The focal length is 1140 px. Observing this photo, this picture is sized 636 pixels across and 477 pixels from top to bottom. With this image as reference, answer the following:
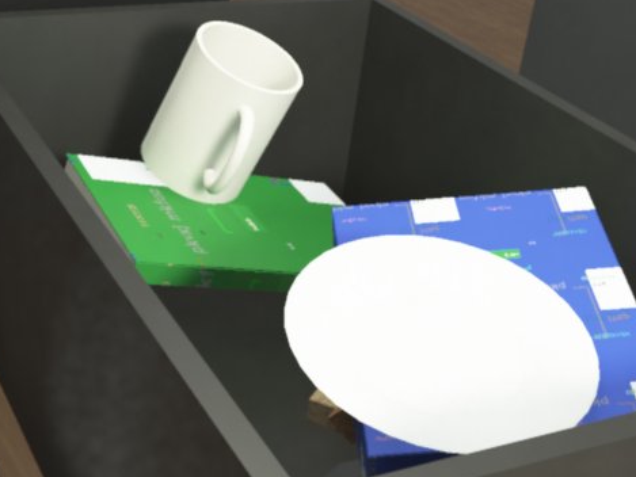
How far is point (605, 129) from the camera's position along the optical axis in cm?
81.0

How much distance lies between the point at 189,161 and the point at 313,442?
229 millimetres

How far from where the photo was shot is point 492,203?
0.757m

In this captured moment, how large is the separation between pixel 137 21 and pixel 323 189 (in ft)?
0.703

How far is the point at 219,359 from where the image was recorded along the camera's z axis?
34.86 inches

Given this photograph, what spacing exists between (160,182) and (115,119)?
106 mm

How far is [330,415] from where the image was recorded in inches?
31.62

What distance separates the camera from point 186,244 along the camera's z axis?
80.7 cm

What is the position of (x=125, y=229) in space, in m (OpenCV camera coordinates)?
(-0.135, -0.006, 0.795)

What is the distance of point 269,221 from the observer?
895mm

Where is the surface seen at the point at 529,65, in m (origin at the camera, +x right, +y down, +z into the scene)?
(0.230, -0.189, 1.276)

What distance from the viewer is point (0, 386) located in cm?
82.4

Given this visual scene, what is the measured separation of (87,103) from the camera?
0.947 metres

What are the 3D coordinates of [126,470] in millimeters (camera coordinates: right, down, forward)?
(-98, 119, 577)

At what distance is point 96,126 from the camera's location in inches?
37.86
